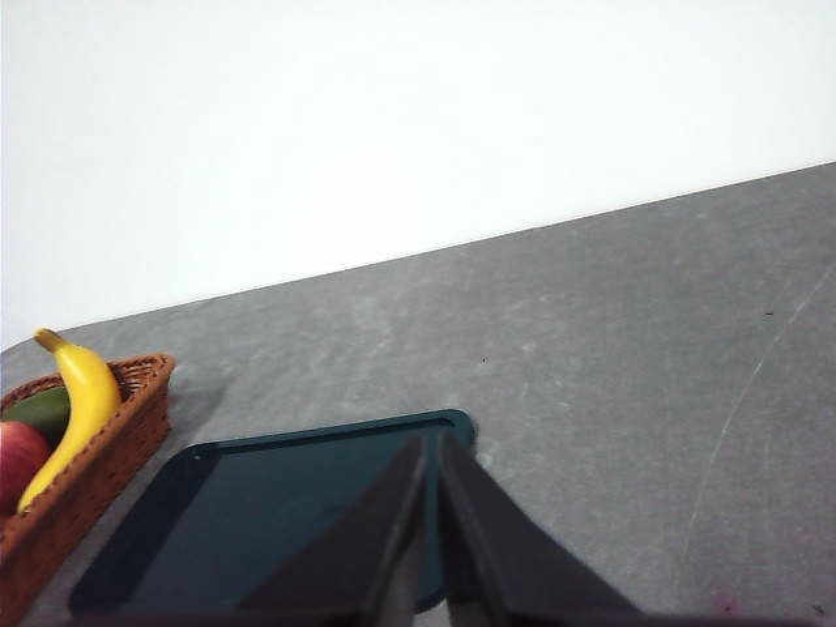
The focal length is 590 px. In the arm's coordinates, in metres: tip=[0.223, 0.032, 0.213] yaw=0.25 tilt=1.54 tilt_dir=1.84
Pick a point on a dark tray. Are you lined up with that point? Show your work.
Dark tray: at (261, 508)
Where the gripper would land if lowered straight down: below the picture
Gap right in the picture ≈ -0.183 m
Gap up in the picture ≈ 0.228 m
Picture right, in the arm's axes = (cos(yaw), sin(yaw)) = (cos(0.25), sin(0.25)) = (0.969, 0.247)
Picture up, in the arm's axes = (-sin(yaw), cos(yaw)) = (-0.247, 0.969)
Move = gap right × picture right + gap up × picture up = -0.183 × (0.969, 0.247) + 0.228 × (-0.247, 0.969) = (-0.234, 0.176) m
Target = tip + move = (0.223, 0.032) + (-0.234, 0.176) = (-0.011, 0.208) m
Distance to move = √((-0.234)² + 0.176²) = 0.293 m
Lined up (within 0.02 m)? 0.293 ≥ 0.02, so no
